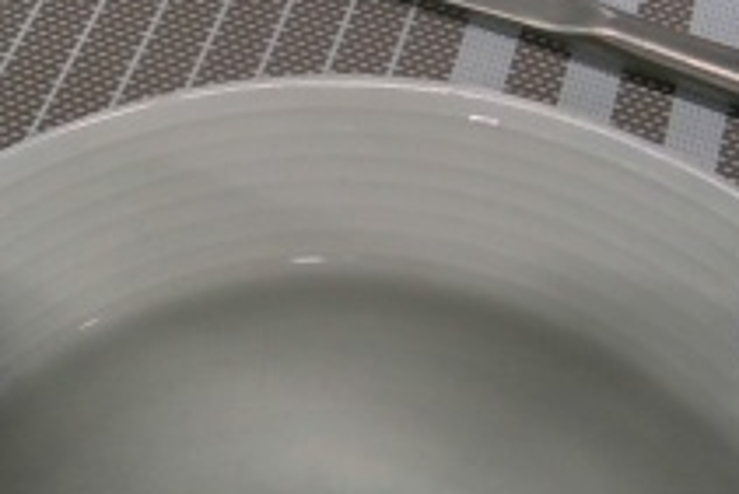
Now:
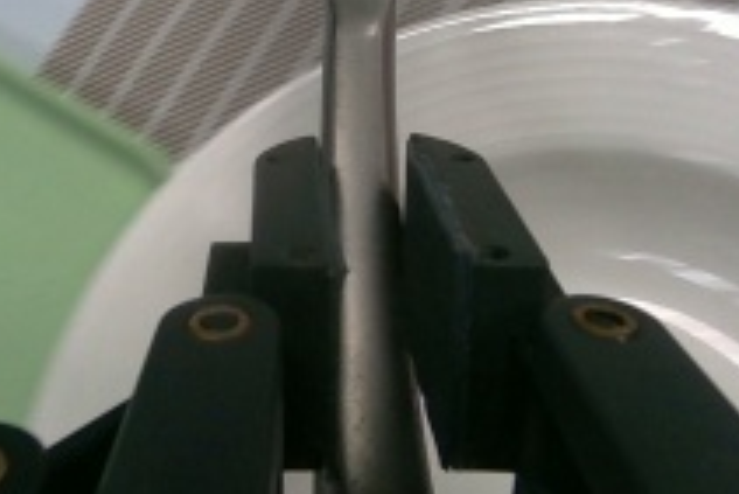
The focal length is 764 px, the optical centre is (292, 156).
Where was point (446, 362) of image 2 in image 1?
on the gripper
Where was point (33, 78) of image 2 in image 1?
out of view
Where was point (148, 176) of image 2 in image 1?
out of view
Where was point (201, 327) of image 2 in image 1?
on the gripper
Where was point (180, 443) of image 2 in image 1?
on the gripper
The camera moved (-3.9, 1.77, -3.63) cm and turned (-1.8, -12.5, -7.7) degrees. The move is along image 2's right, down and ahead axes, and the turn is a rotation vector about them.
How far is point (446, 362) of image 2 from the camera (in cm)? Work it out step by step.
Same point in image 1: it moves with the camera, so can't triangulate
Estimated depth ≈ 7.9 cm
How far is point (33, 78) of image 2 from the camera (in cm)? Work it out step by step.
Same point in image 1: out of view, so can't triangulate
Estimated depth ≈ 20.6 cm
